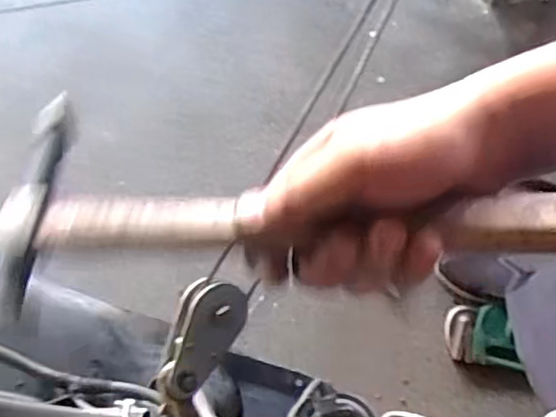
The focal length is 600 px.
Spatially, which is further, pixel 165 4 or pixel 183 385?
pixel 165 4

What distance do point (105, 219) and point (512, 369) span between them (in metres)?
1.051

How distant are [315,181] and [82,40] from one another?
1478mm

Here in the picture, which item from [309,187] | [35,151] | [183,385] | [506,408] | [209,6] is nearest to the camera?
[309,187]

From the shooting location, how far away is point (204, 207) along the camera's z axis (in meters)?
0.321

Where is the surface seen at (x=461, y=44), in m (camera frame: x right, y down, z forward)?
(0.439, -0.392, 1.433)

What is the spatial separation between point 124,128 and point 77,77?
219mm

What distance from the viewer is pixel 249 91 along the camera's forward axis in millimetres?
1465

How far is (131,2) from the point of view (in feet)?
5.232

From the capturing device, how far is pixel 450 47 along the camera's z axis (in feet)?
4.673

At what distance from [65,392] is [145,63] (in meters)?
1.137

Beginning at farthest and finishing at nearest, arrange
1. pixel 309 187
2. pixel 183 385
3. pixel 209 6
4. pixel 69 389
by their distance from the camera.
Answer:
pixel 209 6
pixel 69 389
pixel 183 385
pixel 309 187

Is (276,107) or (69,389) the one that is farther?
(276,107)

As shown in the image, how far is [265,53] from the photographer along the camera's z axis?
1.496 meters

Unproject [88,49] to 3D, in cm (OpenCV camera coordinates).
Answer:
(-49.4, -41.4, 158.0)

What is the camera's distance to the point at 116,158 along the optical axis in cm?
141.1

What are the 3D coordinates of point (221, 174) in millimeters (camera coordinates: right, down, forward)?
(-132, -80, 1407)

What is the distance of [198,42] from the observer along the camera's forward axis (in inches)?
59.75

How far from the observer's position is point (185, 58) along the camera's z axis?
150.4 centimetres

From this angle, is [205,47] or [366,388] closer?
[366,388]

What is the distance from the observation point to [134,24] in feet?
5.150

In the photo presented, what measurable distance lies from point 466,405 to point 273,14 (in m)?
1.020

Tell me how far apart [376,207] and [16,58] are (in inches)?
59.45
